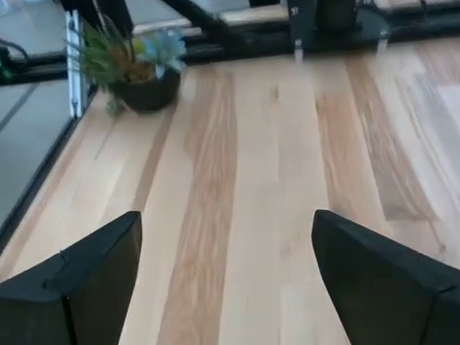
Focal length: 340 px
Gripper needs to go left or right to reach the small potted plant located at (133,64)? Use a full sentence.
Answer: From the hand's current position, the small potted plant located at (133,64) is to the left.
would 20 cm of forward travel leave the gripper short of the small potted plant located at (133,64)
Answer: yes
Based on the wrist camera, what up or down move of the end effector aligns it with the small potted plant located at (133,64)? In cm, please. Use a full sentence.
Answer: Relative to where the jaws point in the wrist view, the small potted plant located at (133,64) is 3.0 cm up.
